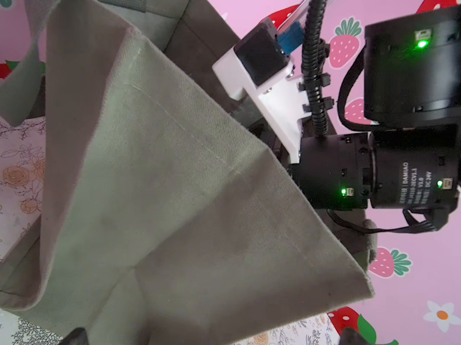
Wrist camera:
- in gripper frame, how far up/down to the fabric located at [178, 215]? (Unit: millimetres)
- It's 32 millimetres down.
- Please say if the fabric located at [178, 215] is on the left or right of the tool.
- Confirmed: left.
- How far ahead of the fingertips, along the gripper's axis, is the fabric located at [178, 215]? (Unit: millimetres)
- About 114 millimetres along the axis.
